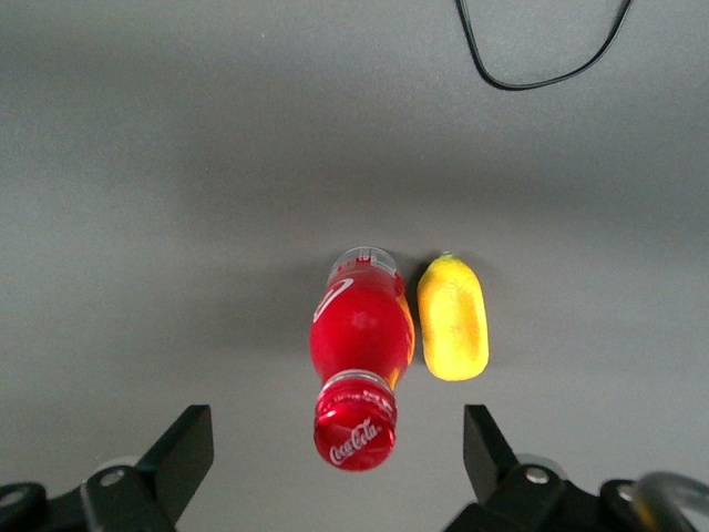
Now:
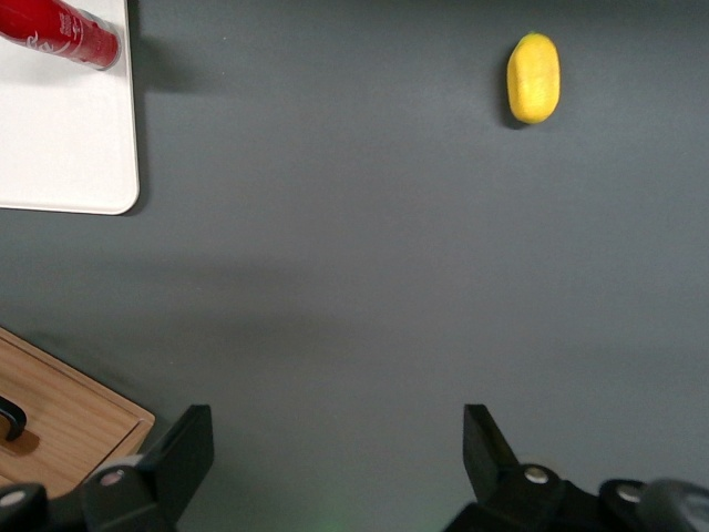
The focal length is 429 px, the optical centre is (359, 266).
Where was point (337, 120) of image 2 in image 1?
[176, 355]
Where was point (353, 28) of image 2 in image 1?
[186, 234]
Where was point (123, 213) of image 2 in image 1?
out of view
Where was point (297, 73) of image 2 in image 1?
[112, 294]
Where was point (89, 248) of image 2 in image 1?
out of view
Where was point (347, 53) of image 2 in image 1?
[180, 268]
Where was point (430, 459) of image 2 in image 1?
out of view
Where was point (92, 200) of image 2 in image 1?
out of view
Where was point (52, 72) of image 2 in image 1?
out of view
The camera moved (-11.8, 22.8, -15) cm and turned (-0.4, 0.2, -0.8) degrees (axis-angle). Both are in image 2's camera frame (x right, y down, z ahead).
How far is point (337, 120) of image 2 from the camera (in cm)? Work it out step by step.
Same point in image 1: (176, 355)
Lens distortion: small
Corrected for the turn = (176, 355) rotated by (0.4, -0.2, 0.8) degrees = (173, 349)
Shift in y = 349 − 120 = 229 px
Pixels from centre = 349 − 266 = 83 px
Depth = (focal length × move down − pixels from centre × move ahead) / shift = (429 × 22.8 − 83 × (-15)) / 229 = (9781.2 − (-1245)) / 229 = 11026.2 / 229 = 48.1 cm
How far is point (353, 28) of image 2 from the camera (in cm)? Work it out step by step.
Same point in image 1: (186, 234)
Lens distortion: small
Corrected for the turn = (186, 234) rotated by (0.4, -0.2, 0.8) degrees = (185, 229)
Shift in y = 229 − 28 = 201 px
Pixels from centre = 229 − 266 = -37 px
Depth = (focal length × move down − pixels from centre × move ahead) / shift = (429 × 22.8 − (-37) × (-15)) / 201 = (9781.2 − 555) / 201 = 9226.2 / 201 = 45.9 cm
